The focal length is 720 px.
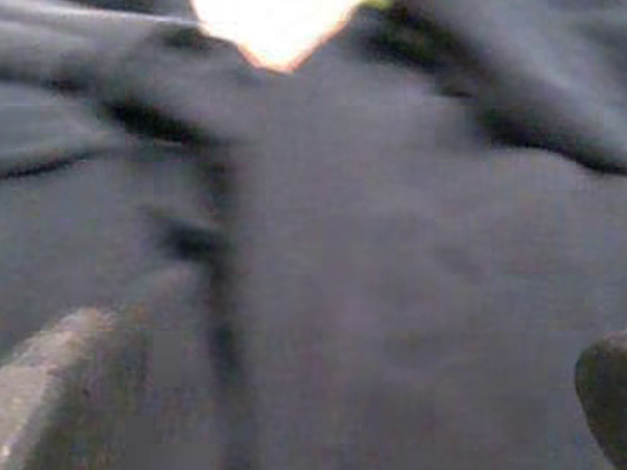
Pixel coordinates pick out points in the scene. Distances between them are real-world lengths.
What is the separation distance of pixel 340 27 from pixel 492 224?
0.098 metres

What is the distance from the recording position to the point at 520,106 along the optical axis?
21.0 centimetres

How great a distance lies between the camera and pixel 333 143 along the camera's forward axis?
19.7 cm

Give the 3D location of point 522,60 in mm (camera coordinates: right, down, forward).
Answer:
(61, -51, 214)

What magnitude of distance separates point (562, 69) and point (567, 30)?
0.022m

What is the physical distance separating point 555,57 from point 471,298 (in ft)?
0.316

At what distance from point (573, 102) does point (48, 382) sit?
0.177 metres

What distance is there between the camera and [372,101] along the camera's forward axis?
214mm

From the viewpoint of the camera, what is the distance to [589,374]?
0.336 ft

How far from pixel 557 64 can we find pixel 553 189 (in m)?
0.051

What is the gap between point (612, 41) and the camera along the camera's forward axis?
22.7 cm

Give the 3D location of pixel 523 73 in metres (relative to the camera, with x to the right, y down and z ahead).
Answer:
(0.061, -0.047, 0.212)

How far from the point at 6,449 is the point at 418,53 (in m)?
0.200

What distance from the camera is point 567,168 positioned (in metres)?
0.196

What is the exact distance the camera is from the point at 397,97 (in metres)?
0.218

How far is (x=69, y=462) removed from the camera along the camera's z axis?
0.070m

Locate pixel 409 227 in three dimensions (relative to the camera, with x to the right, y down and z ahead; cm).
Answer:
(2.4, -0.2, 17.6)

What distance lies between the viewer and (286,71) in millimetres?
218
